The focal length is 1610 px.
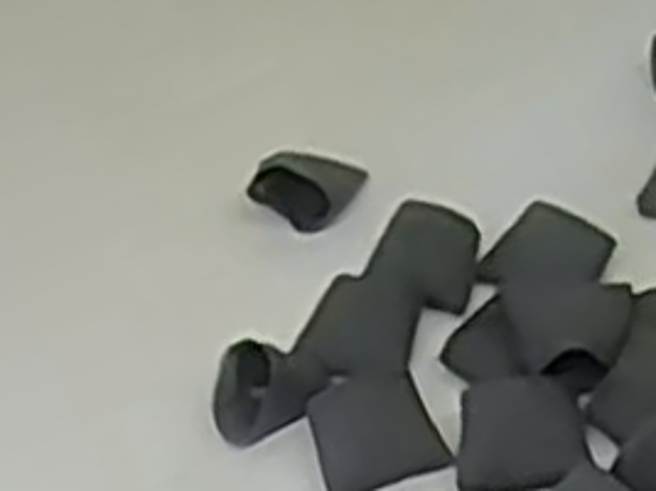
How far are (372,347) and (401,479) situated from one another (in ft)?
0.167

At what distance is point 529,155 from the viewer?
62.5cm

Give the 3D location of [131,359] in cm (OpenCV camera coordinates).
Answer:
(-6.9, 4.0, 56.4)

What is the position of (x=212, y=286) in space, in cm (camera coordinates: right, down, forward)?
(-4.2, 1.5, 58.7)

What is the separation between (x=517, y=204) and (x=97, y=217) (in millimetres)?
160

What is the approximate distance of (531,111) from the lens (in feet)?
2.116

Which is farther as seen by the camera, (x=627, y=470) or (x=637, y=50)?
(x=637, y=50)

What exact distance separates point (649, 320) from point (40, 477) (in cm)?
20.9

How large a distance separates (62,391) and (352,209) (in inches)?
5.17

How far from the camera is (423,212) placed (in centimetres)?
58.6

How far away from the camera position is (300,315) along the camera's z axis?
0.569m

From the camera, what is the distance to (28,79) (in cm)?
67.7

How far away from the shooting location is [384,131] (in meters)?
0.646

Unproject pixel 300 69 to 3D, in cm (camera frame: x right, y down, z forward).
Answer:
(-1.1, -7.4, 67.7)

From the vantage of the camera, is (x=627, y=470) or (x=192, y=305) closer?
(x=627, y=470)

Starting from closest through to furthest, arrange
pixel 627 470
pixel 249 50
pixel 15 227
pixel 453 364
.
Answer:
pixel 627 470 < pixel 453 364 < pixel 15 227 < pixel 249 50

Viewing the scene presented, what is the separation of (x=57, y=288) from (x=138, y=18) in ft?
0.540

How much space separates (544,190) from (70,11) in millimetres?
237

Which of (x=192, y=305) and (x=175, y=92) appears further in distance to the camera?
(x=175, y=92)

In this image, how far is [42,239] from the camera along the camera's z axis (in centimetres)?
61.1

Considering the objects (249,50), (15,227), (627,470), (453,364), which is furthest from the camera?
(249,50)

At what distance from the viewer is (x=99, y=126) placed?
65.3cm

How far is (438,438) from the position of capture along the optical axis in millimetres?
528
